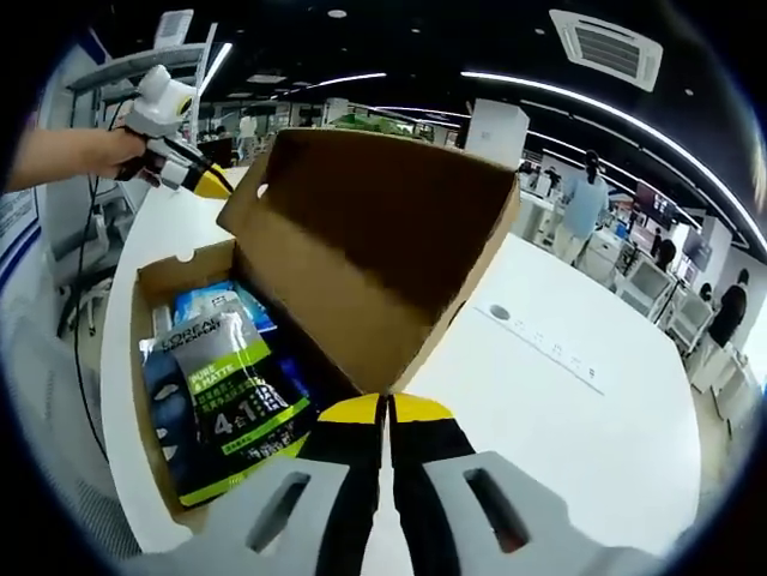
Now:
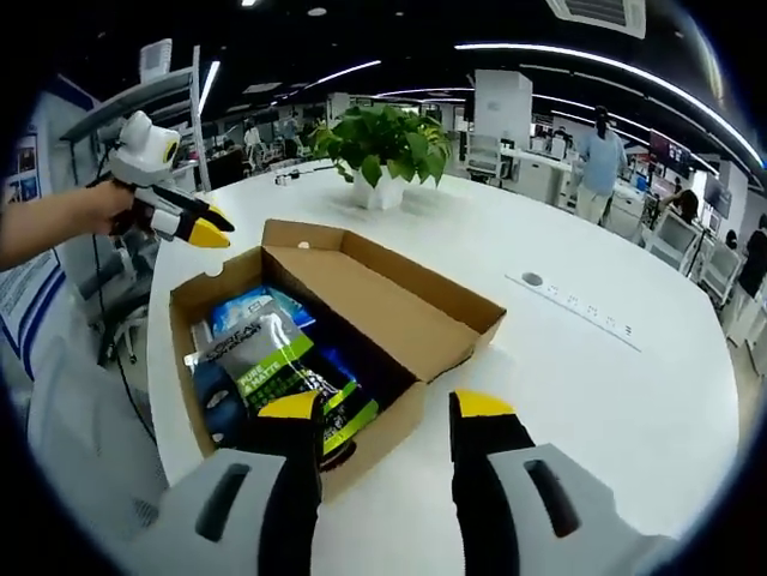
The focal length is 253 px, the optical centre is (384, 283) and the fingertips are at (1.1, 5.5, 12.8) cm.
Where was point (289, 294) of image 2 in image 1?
[254, 294]
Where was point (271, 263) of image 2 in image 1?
[241, 258]
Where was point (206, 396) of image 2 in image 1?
[155, 387]
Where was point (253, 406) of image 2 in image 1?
[201, 406]
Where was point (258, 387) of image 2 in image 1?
[208, 388]
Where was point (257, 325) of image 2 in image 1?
[216, 322]
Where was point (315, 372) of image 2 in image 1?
[268, 382]
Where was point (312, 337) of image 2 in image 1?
[270, 345]
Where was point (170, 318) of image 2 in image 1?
[133, 297]
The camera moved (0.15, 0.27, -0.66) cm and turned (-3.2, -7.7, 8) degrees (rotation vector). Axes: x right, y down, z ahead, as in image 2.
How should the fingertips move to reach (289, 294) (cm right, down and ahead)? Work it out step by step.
Match in image 1: (254, 294)
Lens distortion: small
Corrected for the turn = (254, 294) rotated by (3.2, 7.7, -8) degrees = (296, 294)
Shift in x = 296 − 289 = 7 px, too small to triangulate
Depth by eye ≈ 28.4 cm
Right of the camera ≈ -11.2 cm
Down from the camera ≈ 1.3 cm
From the fingertips = (right, down, depth) − fingertips = (-11.2, 1.3, 28.4) − (1.1, 5.5, 12.8) = (-12.3, -4.2, 15.6) cm
Would closing now pinch that exact spot? no
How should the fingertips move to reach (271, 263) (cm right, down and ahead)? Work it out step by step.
Match in image 1: (241, 258)
Lens distortion: too large to triangulate
Depth by eye ≈ 30.9 cm
Right of the camera ≈ -14.9 cm
Down from the camera ≈ -2.7 cm
From the fingertips = (right, down, depth) − fingertips = (-14.9, -2.7, 30.9) − (1.1, 5.5, 12.8) = (-16.0, -8.2, 18.1) cm
Would closing now pinch that exact spot? no
